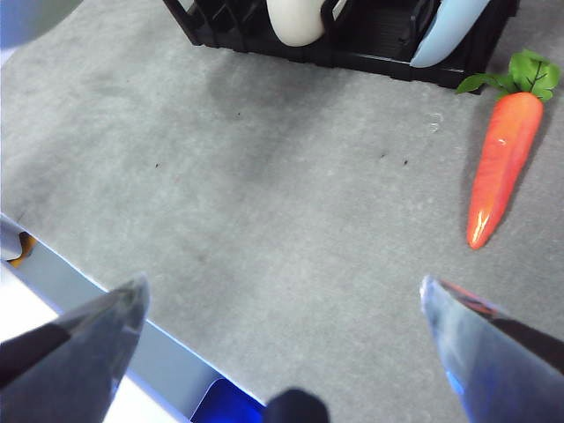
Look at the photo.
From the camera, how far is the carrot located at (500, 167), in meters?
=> I'd estimate 0.326 meters.
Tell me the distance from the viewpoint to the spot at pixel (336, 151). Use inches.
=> 16.4 inches, roughly.
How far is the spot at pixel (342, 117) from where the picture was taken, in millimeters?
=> Depth: 434 millimeters.
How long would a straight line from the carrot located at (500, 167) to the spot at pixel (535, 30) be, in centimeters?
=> I'd say 18.3 centimeters.
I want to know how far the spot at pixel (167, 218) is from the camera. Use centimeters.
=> I'd say 45.1 centimeters.
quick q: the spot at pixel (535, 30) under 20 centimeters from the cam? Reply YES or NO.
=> NO
